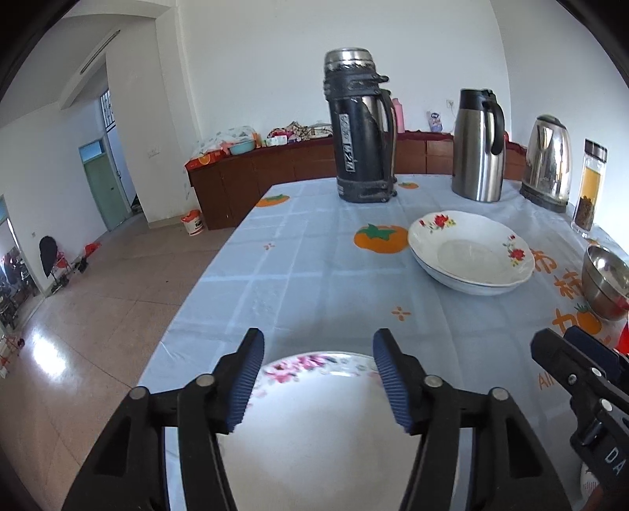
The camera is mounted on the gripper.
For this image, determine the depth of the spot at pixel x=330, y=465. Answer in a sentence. It's about 12.8 cm away.
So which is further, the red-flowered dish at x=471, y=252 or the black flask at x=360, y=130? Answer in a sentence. My answer is the black flask.
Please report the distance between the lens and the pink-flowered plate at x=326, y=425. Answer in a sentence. It's 15.5 cm away.
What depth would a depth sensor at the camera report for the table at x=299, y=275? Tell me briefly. 31.7 cm from the camera.
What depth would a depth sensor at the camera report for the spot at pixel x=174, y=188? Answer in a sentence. I'd say 276.5 cm.
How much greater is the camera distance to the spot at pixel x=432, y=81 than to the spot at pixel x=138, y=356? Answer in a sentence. I'd say 41.0 cm.
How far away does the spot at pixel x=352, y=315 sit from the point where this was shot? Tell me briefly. Close to 24.8 cm.
